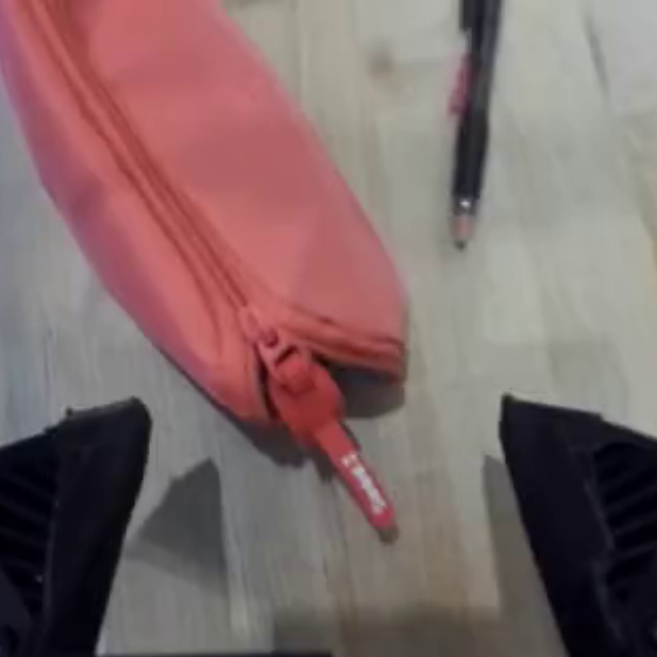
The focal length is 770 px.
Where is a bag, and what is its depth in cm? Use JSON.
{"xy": [201, 196], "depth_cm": 22.5}
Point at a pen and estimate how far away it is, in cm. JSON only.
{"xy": [483, 83], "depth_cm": 29.6}
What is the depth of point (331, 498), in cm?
27.5
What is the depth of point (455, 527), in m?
0.271
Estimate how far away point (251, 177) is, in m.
0.234
